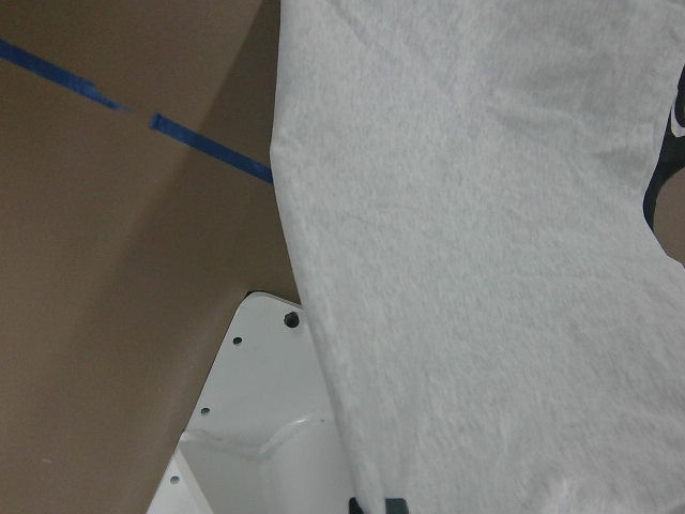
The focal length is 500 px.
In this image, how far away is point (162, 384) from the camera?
0.36m

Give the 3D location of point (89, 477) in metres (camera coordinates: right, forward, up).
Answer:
(-0.187, 0.366, -0.160)

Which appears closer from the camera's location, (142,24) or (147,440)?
(142,24)

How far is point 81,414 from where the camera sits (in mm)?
355

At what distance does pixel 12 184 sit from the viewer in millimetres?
311

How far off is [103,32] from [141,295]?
0.17 metres

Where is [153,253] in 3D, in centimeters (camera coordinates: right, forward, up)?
(-13.1, 34.6, 0.5)

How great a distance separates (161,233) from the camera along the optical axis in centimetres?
34.4

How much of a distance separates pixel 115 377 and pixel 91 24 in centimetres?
23.6

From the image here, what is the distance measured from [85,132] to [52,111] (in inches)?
0.85

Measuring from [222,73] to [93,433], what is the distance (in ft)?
0.89

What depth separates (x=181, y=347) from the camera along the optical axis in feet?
1.20

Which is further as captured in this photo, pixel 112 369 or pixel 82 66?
pixel 112 369

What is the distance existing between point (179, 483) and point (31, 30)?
0.32 m

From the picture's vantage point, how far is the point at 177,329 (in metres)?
0.36

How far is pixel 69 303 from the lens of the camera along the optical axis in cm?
33.8

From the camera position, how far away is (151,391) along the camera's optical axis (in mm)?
364

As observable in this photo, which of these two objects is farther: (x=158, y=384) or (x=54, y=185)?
(x=158, y=384)

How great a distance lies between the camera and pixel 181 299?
358mm

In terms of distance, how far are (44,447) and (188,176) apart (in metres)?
0.22

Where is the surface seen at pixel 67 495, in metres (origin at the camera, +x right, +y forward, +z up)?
(-0.203, 0.365, -0.173)
